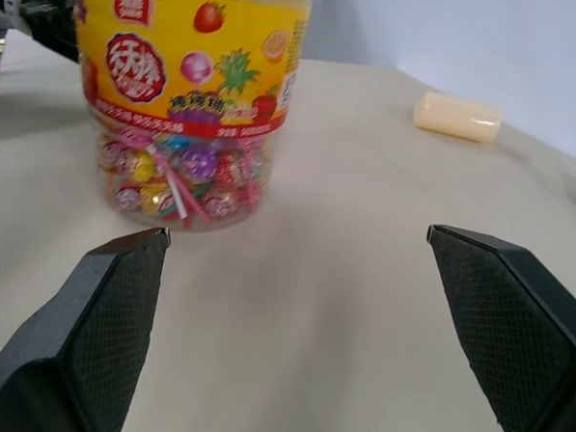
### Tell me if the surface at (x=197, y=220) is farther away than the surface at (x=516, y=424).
Yes.

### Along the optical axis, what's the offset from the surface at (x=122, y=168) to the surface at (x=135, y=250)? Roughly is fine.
-15 centimeters.

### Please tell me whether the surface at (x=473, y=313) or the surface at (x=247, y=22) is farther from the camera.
The surface at (x=247, y=22).

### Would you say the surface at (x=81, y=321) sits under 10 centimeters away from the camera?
Yes.

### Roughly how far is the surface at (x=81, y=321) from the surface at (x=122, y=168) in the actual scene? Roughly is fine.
19 centimeters.

